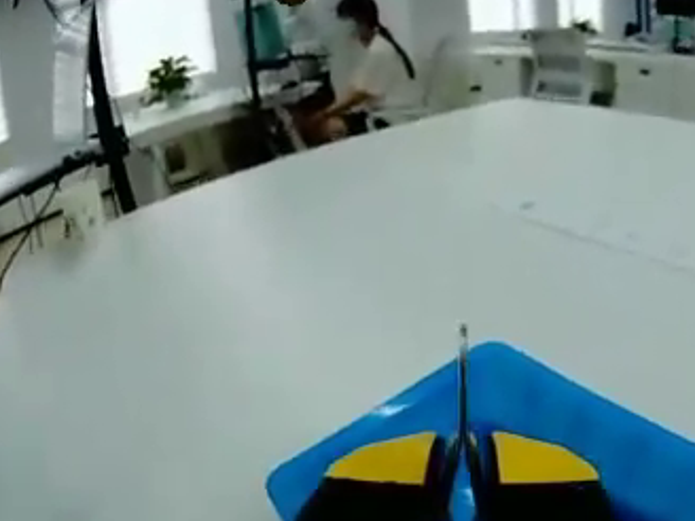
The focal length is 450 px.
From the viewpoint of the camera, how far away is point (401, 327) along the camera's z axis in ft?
0.998

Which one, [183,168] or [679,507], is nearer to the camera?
[679,507]

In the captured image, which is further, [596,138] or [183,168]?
[183,168]

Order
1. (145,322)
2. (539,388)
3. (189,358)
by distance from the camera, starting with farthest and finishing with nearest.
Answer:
(145,322), (189,358), (539,388)

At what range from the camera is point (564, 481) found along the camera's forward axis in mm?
74

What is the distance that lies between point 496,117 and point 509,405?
2.493 ft

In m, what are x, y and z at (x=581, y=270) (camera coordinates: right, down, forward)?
(0.181, 0.010, 0.316)

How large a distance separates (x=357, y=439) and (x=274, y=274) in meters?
0.253

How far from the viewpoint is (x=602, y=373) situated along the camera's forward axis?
0.723ft

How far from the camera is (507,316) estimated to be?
0.289 metres

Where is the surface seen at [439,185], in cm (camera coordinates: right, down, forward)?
(11.1, -9.2, 53.4)

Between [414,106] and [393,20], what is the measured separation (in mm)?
2276

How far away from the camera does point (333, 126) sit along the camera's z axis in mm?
2084

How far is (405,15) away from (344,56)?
6.877ft

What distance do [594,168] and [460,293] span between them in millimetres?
324

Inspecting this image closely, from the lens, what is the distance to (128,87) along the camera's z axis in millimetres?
3818

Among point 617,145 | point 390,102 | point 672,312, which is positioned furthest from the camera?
point 390,102

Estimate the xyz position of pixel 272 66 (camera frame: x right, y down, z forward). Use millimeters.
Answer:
(-340, -774, 1710)

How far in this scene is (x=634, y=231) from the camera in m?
0.346

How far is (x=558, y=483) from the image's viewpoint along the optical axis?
7.3 cm

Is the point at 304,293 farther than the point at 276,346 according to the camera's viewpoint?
Yes

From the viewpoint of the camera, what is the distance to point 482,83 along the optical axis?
3.134 metres

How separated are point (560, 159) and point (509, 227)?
0.750 feet
